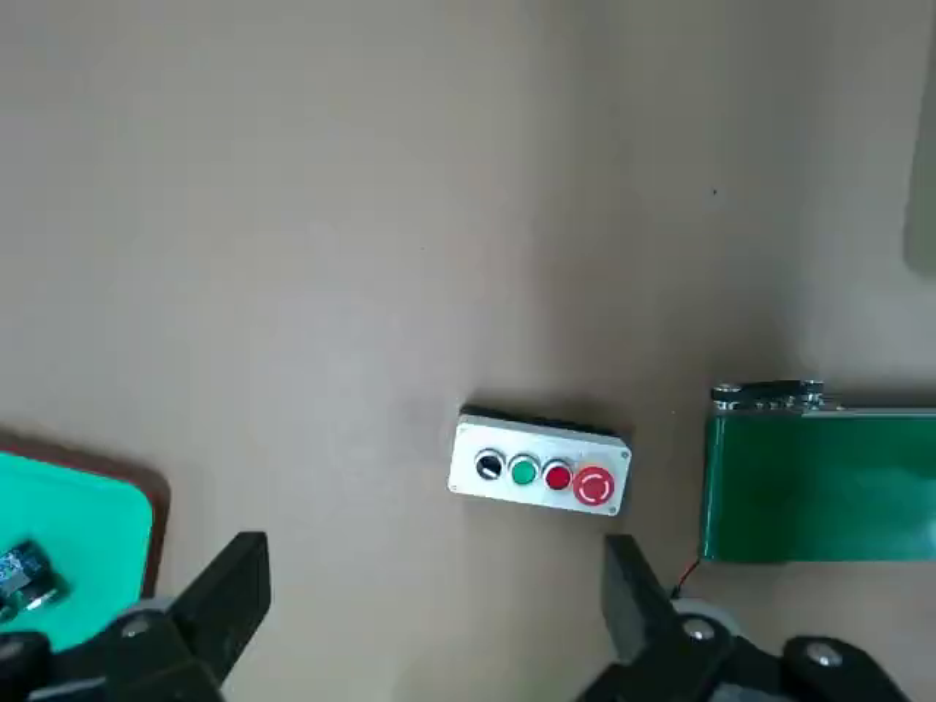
**Tell me the sideways distance I'd have to cover to line up with the control box near [540, 471].
(1) 6.9cm right (2) 6.9cm left**
(1) 6.9cm right

**depth from camera for the control box near [540, 471]
(1) 54.3cm (2) 86.8cm**
(1) 54.3cm

